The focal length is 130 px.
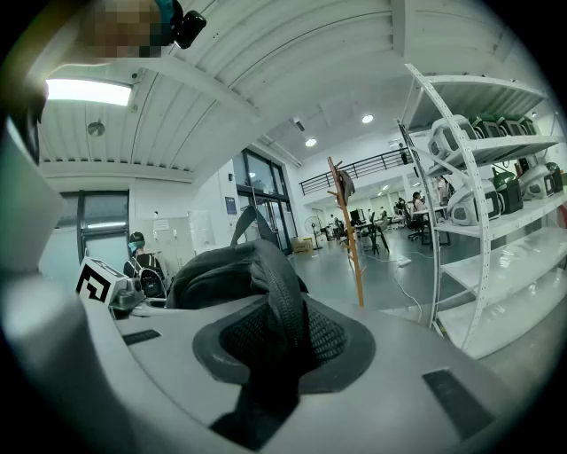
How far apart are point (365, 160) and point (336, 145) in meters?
1.616

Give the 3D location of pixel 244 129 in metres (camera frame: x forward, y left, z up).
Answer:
(1.563, 0.585, 1.338)

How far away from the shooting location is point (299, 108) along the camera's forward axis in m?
1.300

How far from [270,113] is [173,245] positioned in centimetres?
227.3

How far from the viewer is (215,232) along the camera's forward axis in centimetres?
273.6

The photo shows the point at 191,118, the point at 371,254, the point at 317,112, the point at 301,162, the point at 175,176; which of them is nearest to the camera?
the point at 191,118

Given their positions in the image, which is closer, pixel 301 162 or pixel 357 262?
pixel 357 262

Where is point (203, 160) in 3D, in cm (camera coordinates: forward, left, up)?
(205.8, 151.8, 121.5)

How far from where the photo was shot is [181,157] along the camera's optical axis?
1828 mm

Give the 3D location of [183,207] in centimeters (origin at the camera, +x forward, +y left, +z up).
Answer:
(222.4, 201.1, 36.4)

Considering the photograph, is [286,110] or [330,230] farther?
[330,230]

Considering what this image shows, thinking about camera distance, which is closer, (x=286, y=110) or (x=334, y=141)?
(x=286, y=110)

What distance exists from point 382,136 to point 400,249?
564.9 cm

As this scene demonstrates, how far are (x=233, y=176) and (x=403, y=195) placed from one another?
6.877 metres

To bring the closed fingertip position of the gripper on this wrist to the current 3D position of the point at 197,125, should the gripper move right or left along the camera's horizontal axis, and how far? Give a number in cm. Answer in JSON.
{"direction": "left", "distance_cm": 120.3}

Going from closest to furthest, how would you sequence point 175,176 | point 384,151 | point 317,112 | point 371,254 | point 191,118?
1. point 191,118
2. point 175,176
3. point 371,254
4. point 317,112
5. point 384,151

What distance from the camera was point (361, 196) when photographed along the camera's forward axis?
18.886 feet

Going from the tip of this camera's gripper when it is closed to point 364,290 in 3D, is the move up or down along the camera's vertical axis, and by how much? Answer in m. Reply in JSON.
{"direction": "down", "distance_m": 0.811}

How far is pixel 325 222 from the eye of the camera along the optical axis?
6675 mm

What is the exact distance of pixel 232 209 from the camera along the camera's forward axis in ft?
10.763

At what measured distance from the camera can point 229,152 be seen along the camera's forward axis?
1898mm

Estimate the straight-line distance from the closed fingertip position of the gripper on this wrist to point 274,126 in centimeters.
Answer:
200.8

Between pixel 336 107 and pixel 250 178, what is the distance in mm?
4250

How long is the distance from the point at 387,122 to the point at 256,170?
20.602 feet

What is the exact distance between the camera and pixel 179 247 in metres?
1.706

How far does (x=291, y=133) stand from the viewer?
15.995ft

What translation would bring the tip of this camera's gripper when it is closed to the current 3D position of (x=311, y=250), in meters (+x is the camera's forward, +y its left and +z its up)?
(5.163, -1.020, -0.919)
